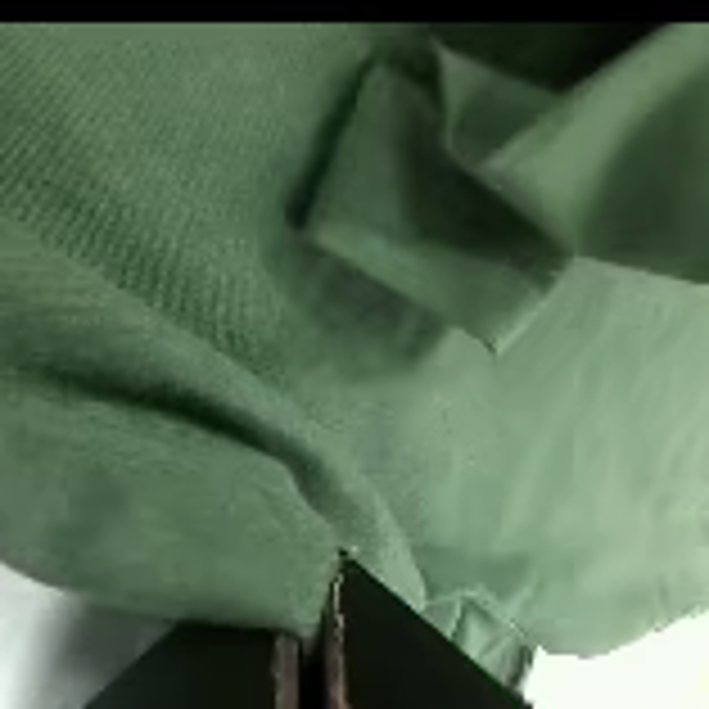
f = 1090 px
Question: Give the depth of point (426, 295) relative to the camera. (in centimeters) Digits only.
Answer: 19.3

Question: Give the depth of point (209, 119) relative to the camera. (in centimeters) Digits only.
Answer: 16.2

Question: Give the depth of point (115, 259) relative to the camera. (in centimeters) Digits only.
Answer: 15.5

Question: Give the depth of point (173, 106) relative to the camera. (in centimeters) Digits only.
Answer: 15.7

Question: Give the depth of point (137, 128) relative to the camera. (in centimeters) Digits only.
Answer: 15.4

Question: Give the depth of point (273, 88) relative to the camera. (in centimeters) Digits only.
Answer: 16.8

